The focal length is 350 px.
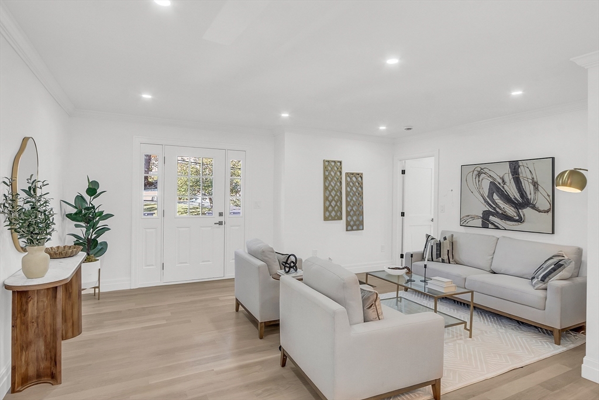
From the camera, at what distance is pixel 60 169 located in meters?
4.04

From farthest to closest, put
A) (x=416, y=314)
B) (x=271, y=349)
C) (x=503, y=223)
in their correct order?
(x=503, y=223) > (x=271, y=349) > (x=416, y=314)

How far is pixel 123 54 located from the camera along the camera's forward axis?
2697 millimetres

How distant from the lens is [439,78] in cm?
312

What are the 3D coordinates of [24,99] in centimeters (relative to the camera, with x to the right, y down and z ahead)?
(-211, -77, 265)

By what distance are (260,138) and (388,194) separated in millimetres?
2505

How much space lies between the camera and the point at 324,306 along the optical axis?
2.00m

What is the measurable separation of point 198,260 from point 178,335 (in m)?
2.05

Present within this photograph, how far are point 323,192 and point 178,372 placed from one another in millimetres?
3638

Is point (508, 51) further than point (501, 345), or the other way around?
point (501, 345)

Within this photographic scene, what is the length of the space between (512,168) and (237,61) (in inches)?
143

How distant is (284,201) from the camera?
537cm

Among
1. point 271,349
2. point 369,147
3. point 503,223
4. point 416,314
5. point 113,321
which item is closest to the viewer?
point 416,314

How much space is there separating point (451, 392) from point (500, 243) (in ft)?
8.32

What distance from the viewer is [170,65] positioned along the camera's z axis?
2.91 meters

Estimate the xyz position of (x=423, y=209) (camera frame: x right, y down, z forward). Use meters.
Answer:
(2.29, 0.17, 6.39)

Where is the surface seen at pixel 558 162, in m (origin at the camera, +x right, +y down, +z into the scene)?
(2.97, -0.43, 3.96)

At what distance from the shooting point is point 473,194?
15.9 feet

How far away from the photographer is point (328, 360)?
1969 mm

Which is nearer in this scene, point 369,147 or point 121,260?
point 121,260

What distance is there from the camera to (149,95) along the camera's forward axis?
3770mm

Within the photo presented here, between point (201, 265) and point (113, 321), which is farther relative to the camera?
point (201, 265)

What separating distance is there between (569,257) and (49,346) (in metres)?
4.71
